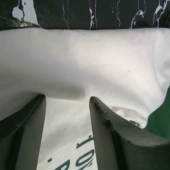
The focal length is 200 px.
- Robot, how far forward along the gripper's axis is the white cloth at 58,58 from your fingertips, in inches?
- 0.9 inches
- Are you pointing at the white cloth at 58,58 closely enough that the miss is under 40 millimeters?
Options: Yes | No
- Yes
